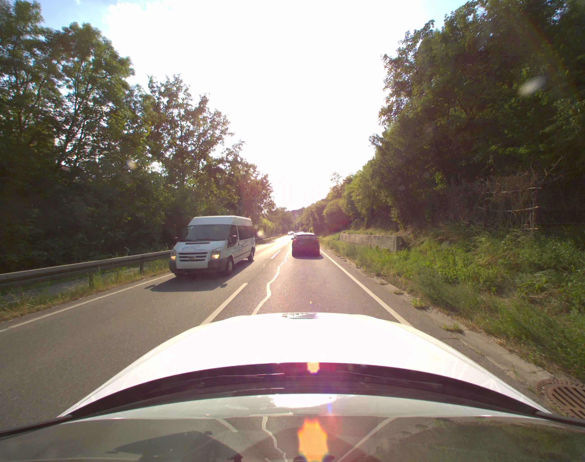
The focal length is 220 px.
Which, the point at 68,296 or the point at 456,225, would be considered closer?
the point at 68,296

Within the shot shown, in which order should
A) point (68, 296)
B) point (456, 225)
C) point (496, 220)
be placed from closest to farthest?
point (68, 296) < point (496, 220) < point (456, 225)

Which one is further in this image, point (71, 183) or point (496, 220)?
point (71, 183)

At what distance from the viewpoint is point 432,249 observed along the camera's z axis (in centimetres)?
807

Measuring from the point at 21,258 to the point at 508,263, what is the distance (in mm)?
14785

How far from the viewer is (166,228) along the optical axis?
1635cm

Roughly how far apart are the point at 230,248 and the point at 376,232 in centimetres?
1120

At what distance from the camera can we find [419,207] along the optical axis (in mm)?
11820

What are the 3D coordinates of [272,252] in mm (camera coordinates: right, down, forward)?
(-1800, 1690, 16724)

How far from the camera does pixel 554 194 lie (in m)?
6.46

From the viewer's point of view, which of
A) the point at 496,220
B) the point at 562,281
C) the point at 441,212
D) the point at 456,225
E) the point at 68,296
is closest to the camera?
the point at 562,281

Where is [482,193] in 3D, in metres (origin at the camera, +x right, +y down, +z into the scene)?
(5.64, -1.08, 6.63)

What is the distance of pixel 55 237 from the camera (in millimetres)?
9736

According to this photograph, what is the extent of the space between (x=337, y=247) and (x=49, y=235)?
1569 cm

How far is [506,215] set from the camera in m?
5.68

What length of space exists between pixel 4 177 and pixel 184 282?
10.2m

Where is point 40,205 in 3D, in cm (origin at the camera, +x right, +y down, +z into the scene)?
(-1132, -104, 968)

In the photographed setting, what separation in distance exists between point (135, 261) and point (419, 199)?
13407mm

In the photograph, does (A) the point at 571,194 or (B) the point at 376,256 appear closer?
(A) the point at 571,194

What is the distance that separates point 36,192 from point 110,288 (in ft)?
21.1

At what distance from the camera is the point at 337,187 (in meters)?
47.6

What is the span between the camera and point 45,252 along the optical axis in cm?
813

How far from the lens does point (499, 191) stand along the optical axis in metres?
5.85
